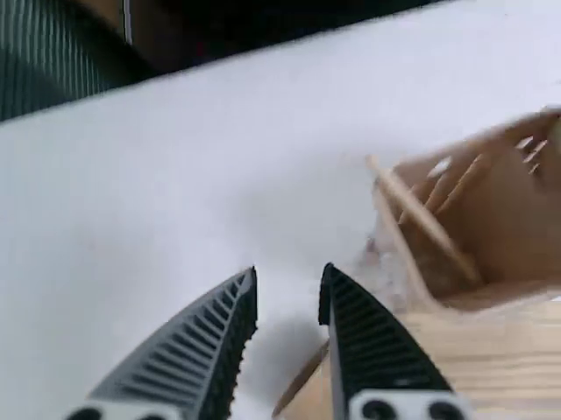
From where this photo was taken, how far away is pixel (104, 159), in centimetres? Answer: 40.3 cm
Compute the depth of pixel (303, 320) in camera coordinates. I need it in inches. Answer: 12.6 in
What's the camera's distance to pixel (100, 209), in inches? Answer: 15.3 in
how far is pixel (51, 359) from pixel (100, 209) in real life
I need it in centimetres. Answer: 14.1 cm
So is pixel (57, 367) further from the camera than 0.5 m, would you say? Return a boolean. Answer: false
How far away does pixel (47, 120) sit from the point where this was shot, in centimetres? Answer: 43.3 cm
